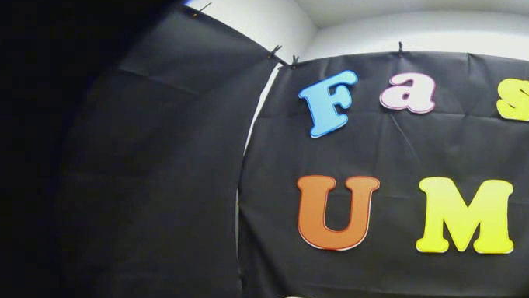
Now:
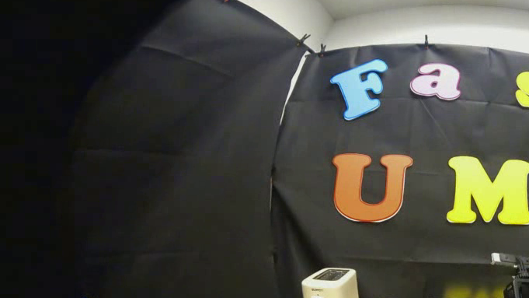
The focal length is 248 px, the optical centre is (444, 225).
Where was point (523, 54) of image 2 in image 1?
[507, 60]
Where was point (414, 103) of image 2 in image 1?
[383, 118]
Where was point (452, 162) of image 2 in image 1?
[423, 184]
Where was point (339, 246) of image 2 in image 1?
[304, 274]
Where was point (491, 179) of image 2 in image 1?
[466, 202]
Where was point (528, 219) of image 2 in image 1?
[508, 247]
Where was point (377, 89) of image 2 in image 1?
[346, 103]
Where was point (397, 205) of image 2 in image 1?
[362, 232]
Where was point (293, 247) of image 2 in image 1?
[260, 272]
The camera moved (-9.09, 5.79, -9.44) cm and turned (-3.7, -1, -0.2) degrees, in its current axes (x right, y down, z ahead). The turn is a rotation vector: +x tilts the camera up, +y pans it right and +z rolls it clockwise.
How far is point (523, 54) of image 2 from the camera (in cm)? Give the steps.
In image 1: (507, 60)
Lens distortion: too large to triangulate
Depth ≈ 93.8 cm
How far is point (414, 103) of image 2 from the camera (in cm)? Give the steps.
In image 1: (383, 118)
Lens distortion: too large to triangulate
Depth ≈ 92.2 cm
